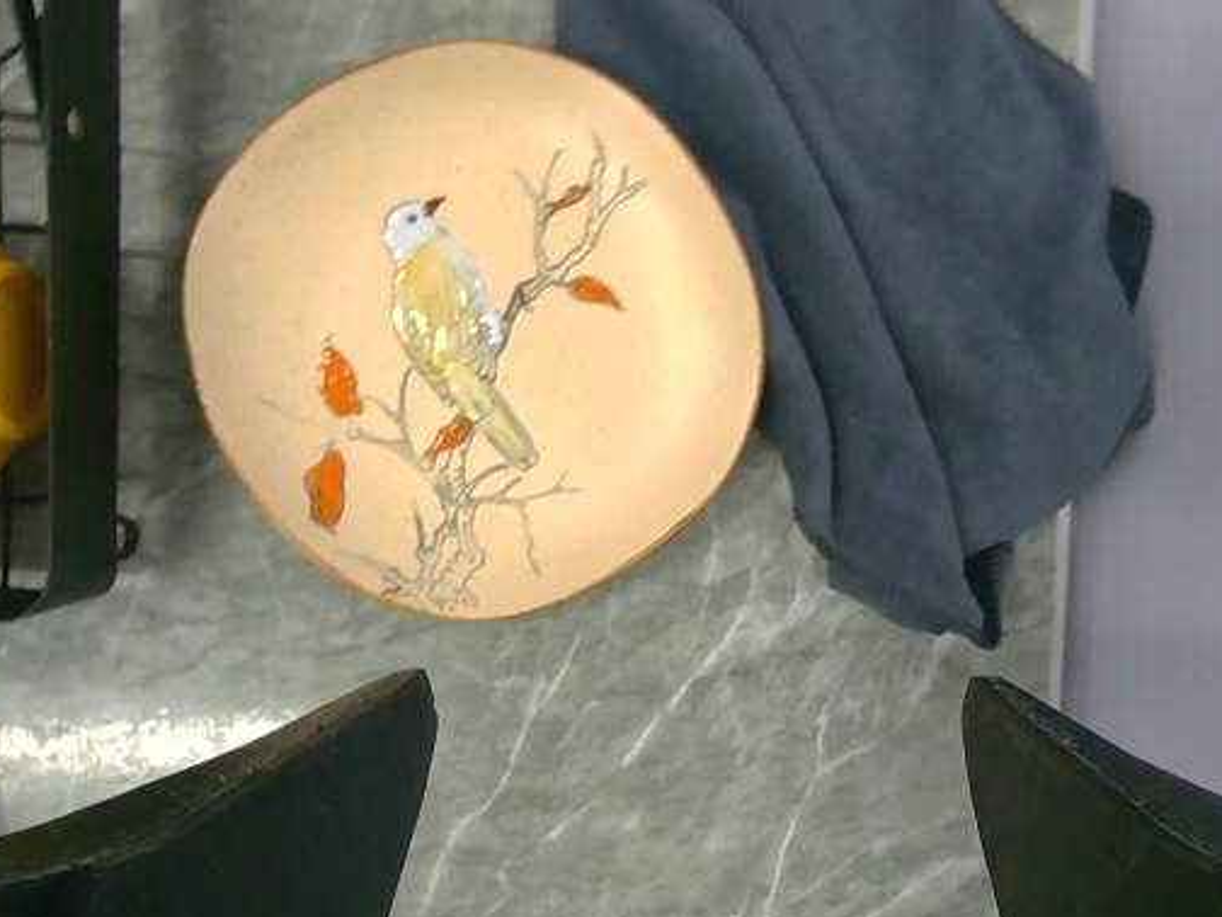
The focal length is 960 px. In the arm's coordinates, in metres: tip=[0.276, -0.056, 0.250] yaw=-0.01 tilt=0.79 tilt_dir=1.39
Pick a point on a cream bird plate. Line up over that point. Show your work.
Cream bird plate: pixel (474, 316)
Where the gripper would land: (627, 570)
Error right in the image ≈ -0.055 m
Error up in the image ≈ 0.094 m
Image right, in the arm's axes = (cos(yaw), sin(yaw)) = (cos(-0.01), sin(-0.01)) = (1.000, -0.010)
Image up, in the arm's axes = (-sin(yaw), cos(yaw)) = (0.010, 1.000)
Move = error right × image right + error up × image up = -0.055 × (1.000, -0.010) + 0.094 × (0.010, 1.000) = (-0.054, 0.095) m
New position = tip + move = (0.276, -0.056) + (-0.054, 0.095) = (0.222, 0.039) m
Length of the move = √((-0.054)² + 0.095²) = 0.109 m
Lined up to begin with (within 0.02 m)? 0.109 ≥ 0.02, so no
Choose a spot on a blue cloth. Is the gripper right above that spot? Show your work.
Blue cloth: pixel (905, 158)
Where the gripper would land: (627, 570)
Error right in the image ≈ 0.114 m
Error up in the image ≈ 0.161 m
Image right, in the arm's axes = (cos(yaw), sin(yaw)) = (cos(-0.01), sin(-0.01)) = (1.000, -0.010)
Image up, in the arm's axes = (-sin(yaw), cos(yaw)) = (0.010, 1.000)
Move = error right × image right + error up × image up = 0.114 × (1.000, -0.010) + 0.161 × (0.010, 1.000) = (0.116, 0.160) m
New position = tip + move = (0.276, -0.056) + (0.116, 0.160) = (0.392, 0.104) m
Length of the move = √(0.116² + 0.160²) = 0.198 m
Lined up (within 0.02 m)? 0.198 ≥ 0.02, so no
